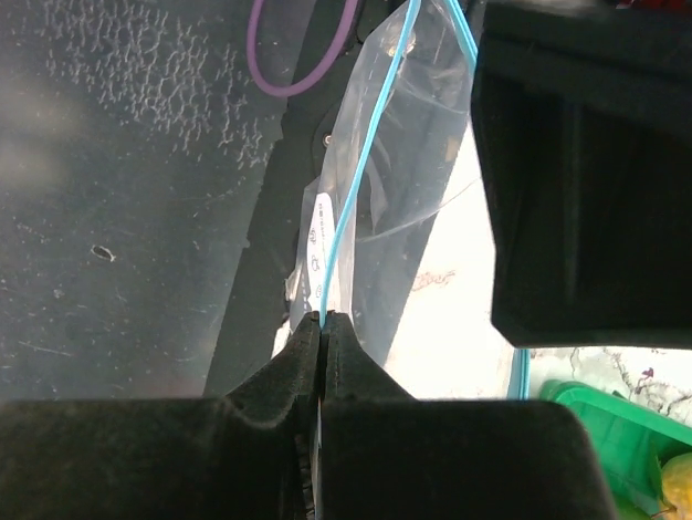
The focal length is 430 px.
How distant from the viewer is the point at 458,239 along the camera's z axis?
0.374 meters

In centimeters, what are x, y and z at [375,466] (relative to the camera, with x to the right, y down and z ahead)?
(0.2, 1.4, 3.0)

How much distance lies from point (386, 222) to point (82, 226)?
0.976 feet

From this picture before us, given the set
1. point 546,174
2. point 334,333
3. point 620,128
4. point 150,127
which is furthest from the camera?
point 150,127

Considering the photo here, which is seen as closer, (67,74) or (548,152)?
(548,152)

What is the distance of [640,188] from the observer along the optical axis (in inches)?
2.84

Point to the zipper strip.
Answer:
(362, 173)

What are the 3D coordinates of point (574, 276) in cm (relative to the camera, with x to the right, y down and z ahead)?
(4.8, 0.3, 9.1)

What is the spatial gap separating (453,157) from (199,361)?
0.300 metres

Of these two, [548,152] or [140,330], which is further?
[140,330]

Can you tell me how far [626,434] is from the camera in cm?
35.8

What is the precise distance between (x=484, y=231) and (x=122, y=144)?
34.6cm

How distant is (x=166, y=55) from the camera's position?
40.0 cm

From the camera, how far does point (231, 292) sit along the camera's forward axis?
40.6cm

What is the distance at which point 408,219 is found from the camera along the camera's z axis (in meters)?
0.380

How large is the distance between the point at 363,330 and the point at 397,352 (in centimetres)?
3.6

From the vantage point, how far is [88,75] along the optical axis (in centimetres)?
41.3

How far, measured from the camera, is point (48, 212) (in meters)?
0.428
